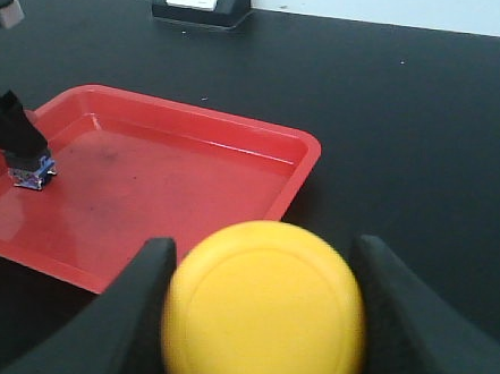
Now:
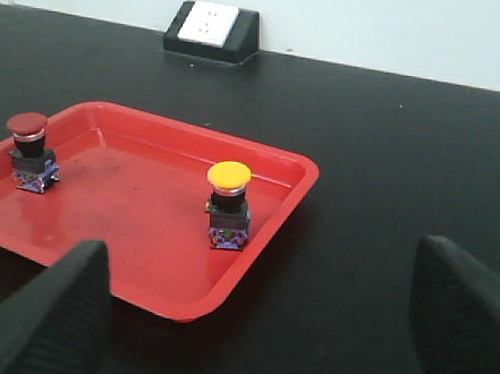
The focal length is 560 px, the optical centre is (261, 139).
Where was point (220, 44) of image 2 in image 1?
[211, 8]
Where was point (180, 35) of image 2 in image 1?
[169, 0]
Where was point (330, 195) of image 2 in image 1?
[334, 169]
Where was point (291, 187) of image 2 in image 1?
[295, 165]
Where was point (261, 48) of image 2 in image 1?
[254, 6]
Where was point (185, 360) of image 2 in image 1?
hidden
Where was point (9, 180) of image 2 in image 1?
[5, 179]
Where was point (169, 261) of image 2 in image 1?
hidden
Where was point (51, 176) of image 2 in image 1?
[48, 171]
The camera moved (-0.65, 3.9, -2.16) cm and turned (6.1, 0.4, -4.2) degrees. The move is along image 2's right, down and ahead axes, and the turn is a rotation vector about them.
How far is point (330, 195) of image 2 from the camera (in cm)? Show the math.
Match in image 1: (334, 169)
Lens distortion: small
Corrected for the turn = (334, 169) rotated by (-6.1, -0.4, 4.2) degrees = (326, 234)
Shift in y = 234 - 195 = 39 px
Pixels from centre = 234 - 139 = 95 px
Depth = (focal length × move down - pixels from centre × move ahead) / shift = (560 × 3.9 - 95 × (-2.16)) / 39 = (2184 - (-205.2)) / 39 = 2389.2 / 39 = 61.3 cm
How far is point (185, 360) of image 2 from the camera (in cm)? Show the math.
Match in image 1: hidden, so can't triangulate
Depth by eye ≈ 40.9 cm
